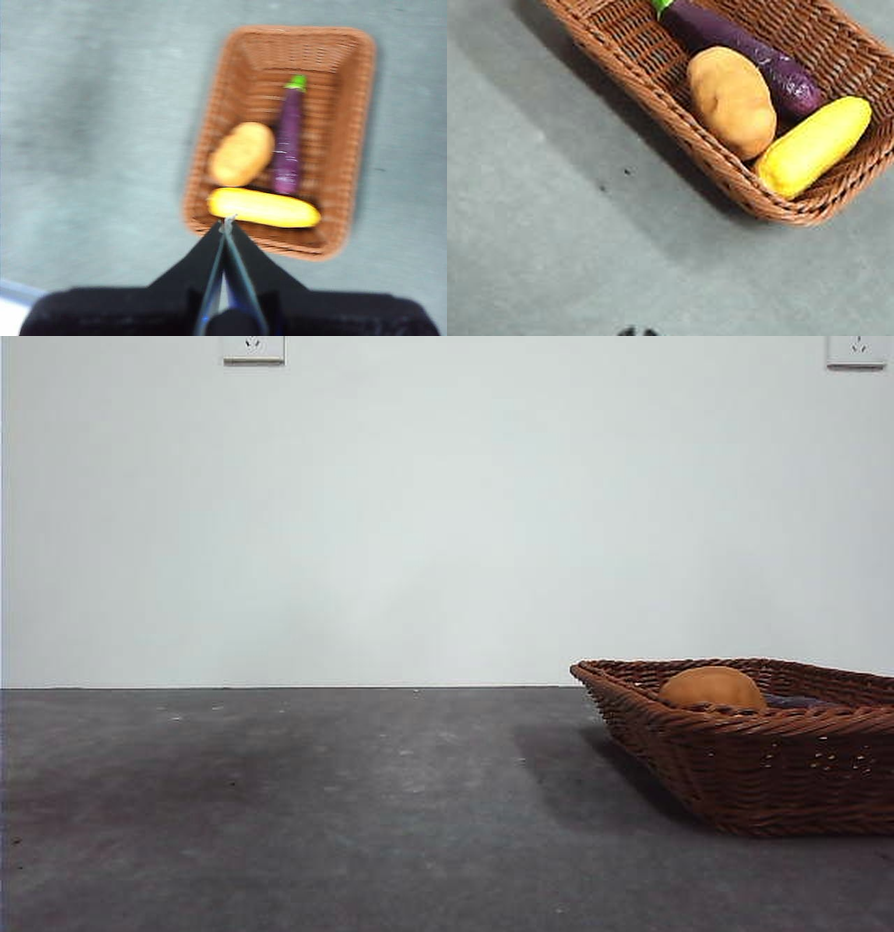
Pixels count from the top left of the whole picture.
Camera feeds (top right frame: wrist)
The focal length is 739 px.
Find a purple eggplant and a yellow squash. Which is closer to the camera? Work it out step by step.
Purple eggplant: at (743, 46), depth ≈ 58.7 cm
Yellow squash: at (811, 147), depth ≈ 52.0 cm
Depths: 52.0 < 58.7
Closer to the camera: yellow squash
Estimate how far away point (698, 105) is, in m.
0.551
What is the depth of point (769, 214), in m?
0.499
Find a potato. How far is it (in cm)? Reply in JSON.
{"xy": [731, 100], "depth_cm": 53.0}
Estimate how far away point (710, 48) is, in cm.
57.7
